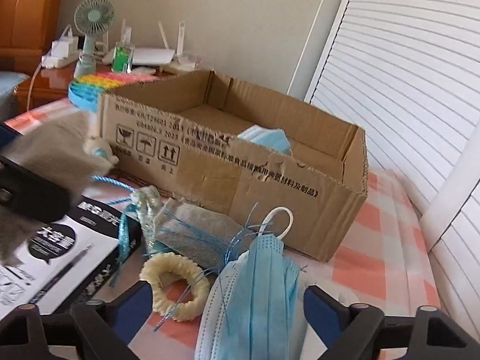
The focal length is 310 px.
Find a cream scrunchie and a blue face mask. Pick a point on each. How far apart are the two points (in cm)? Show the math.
Cream scrunchie: pixel (168, 262), depth ≈ 19.7 cm
Blue face mask: pixel (247, 319), depth ≈ 15.9 cm
Gap in the image plane ≈ 5.5 cm
Depth gap = 19.7 − 15.9 = 3.8 cm
Straight-line distance = √(gap in the image plane² + depth gap²) = √(5.5² + 3.8²) = 6.7 cm
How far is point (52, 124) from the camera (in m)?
0.125
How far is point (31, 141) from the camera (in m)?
0.118
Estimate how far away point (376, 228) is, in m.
0.340
